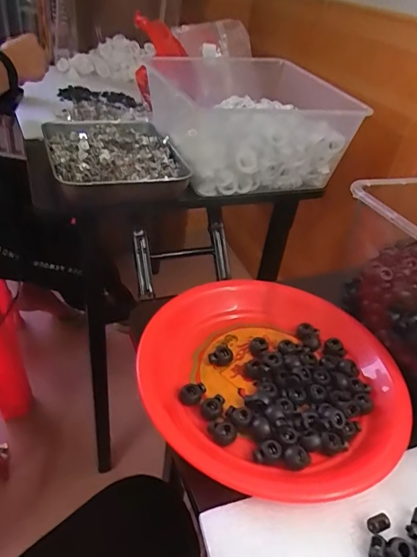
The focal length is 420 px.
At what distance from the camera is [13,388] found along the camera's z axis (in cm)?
112.4

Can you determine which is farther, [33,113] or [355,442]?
[33,113]

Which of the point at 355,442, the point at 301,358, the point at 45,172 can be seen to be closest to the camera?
the point at 355,442

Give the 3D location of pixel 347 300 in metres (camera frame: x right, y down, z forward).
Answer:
(0.151, 0.024, 0.458)

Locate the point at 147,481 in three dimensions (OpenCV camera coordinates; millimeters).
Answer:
(-86, 287, 598)

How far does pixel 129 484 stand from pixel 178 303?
12.52 inches

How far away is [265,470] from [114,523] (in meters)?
0.368

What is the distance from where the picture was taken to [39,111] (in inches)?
36.36

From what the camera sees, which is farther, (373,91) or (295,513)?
(373,91)

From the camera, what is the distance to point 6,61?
2.540ft

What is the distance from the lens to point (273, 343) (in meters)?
0.421

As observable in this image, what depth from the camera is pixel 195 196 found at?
65.6 centimetres

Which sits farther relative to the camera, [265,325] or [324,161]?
[324,161]

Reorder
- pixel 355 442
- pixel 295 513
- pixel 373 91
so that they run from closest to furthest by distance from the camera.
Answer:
pixel 295 513
pixel 355 442
pixel 373 91

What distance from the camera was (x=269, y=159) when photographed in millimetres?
666

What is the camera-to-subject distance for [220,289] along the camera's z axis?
44.6 centimetres

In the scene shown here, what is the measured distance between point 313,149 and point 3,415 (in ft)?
3.284

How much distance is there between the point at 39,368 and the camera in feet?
4.435

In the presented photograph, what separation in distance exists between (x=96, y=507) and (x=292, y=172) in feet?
1.889

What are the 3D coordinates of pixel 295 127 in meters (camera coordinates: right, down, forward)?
(0.137, -0.237, 0.663)

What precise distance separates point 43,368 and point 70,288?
0.425 metres

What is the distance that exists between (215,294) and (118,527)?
371 millimetres

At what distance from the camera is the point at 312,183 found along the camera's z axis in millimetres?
725
